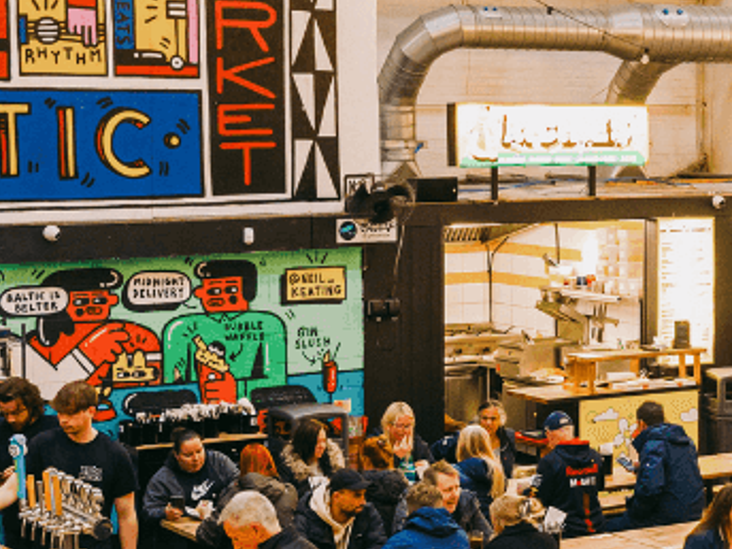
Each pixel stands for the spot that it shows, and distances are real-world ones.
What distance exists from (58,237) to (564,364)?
15.7ft

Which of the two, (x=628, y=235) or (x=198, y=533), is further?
(x=628, y=235)

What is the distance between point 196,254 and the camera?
1212 cm

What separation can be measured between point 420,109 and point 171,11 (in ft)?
14.9

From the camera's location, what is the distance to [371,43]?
41.9ft

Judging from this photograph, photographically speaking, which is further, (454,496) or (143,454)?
(143,454)

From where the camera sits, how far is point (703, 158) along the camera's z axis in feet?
58.2

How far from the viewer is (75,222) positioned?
11727 millimetres

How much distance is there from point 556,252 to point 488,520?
8035 mm

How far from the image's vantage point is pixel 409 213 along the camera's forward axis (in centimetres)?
1296

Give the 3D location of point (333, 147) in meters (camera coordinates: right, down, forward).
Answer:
(-0.23, -0.93, 12.66)

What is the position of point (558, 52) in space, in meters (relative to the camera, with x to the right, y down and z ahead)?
(1.88, -2.18, 16.63)

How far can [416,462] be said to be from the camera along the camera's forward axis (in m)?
10.7

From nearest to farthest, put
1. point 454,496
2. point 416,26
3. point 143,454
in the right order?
point 454,496, point 143,454, point 416,26

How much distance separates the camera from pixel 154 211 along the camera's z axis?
1206 cm

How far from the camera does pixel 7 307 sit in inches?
458

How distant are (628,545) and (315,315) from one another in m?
4.42

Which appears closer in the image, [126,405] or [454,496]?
[454,496]

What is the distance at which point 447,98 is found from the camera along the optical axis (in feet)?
53.7

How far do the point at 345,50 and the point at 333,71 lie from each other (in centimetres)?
19

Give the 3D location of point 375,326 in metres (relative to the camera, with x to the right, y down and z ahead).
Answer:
(0.08, 0.39, 12.86)

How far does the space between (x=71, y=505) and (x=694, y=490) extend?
12.9 feet

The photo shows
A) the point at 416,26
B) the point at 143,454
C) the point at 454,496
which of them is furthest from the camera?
the point at 416,26
